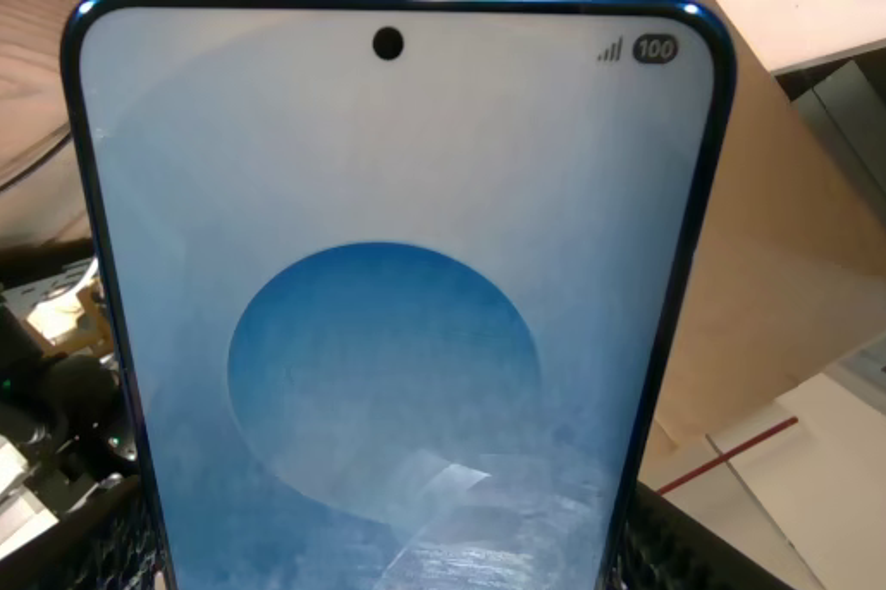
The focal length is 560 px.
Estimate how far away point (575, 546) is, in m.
0.088
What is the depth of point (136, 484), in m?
0.086
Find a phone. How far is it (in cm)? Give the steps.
Pixel: (398, 178)
Endpoints: (112, 309), (676, 309)
Apparent size = 676 - 112 = 564 px
Actual size: about 7.5 cm
Distance from the camera = focal length * actual size / apparent size = 560 * 7.5 / 564 = 7.4 cm
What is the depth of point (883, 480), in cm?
219.0
